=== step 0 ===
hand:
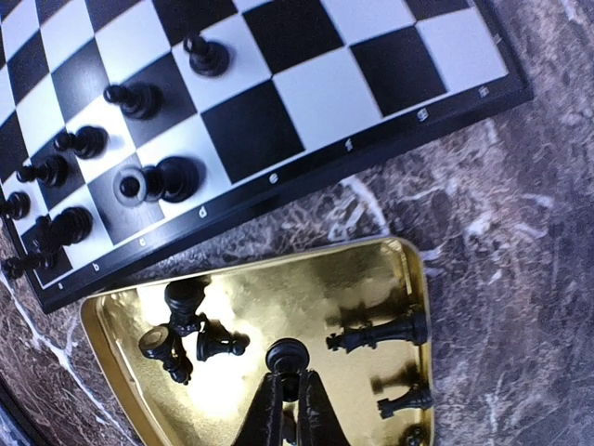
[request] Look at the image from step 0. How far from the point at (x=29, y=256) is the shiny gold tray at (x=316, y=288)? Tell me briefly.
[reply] The distance is about 5.7 inches.
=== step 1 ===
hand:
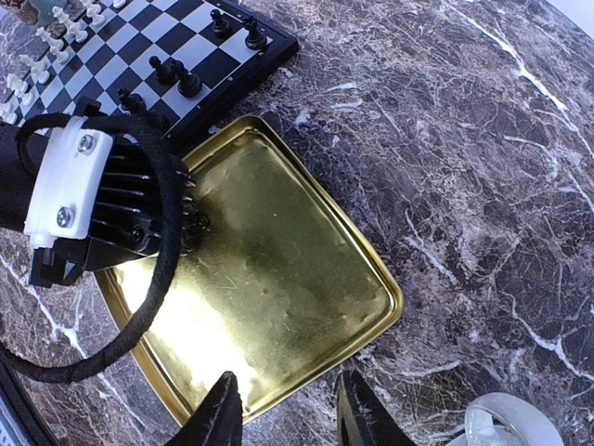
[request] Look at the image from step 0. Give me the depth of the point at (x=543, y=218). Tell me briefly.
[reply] Around 5.2 inches.
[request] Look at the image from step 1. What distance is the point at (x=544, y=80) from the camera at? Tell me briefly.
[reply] Its depth is about 8.0 inches.
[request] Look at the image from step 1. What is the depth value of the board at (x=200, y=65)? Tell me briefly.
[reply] 9.1 inches from the camera.
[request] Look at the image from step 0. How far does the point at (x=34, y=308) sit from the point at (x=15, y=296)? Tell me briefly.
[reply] The distance is about 0.9 inches.
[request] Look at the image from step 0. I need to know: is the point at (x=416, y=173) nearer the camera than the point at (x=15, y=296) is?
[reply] Yep.
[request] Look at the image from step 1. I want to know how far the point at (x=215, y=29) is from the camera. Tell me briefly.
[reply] I'd estimate 9.1 inches.
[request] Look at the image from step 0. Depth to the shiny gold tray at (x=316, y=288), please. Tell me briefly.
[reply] Looks like 5.6 inches.
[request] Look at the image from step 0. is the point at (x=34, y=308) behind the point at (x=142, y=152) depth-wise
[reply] Yep.
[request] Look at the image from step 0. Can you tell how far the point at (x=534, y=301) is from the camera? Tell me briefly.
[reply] Roughly 5.5 inches.
